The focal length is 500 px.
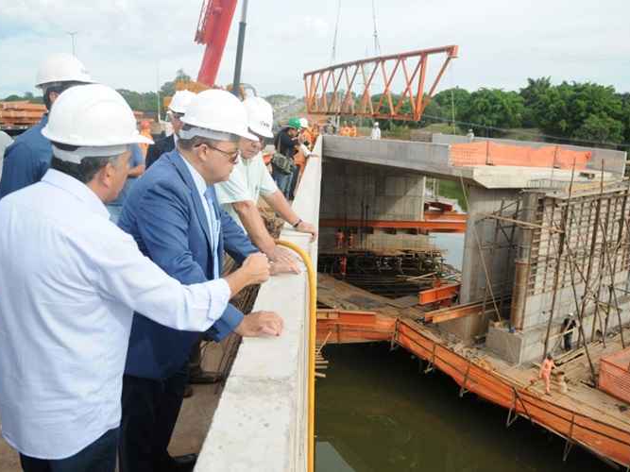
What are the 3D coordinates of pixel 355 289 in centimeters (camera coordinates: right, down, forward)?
(148, 194, 1814)

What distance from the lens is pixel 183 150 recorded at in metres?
2.27

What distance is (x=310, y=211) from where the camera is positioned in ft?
16.0

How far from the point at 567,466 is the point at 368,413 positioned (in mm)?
4682

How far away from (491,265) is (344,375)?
538cm

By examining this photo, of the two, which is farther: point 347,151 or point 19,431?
point 347,151

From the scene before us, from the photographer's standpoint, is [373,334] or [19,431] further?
[373,334]

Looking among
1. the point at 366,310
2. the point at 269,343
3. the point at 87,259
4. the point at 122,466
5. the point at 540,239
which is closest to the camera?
the point at 87,259

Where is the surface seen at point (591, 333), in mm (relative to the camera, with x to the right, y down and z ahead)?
(8128, 2870, 14466)

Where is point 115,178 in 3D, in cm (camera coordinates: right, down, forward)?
(-67, -19, 168)

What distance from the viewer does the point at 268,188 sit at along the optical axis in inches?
155

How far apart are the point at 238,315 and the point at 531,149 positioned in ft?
48.5

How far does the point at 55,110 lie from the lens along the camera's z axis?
1.61m

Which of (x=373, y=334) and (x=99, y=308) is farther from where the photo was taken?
(x=373, y=334)

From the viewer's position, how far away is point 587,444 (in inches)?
385

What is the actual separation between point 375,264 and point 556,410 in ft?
42.1

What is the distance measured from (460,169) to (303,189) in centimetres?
814

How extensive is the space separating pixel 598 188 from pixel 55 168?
47.4 feet

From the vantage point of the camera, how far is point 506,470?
1082 centimetres

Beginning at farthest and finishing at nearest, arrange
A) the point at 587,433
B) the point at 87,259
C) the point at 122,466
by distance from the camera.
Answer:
the point at 587,433
the point at 122,466
the point at 87,259

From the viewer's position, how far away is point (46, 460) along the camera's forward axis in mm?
1684

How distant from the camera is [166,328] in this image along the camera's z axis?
7.24ft

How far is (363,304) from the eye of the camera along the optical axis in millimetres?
16563
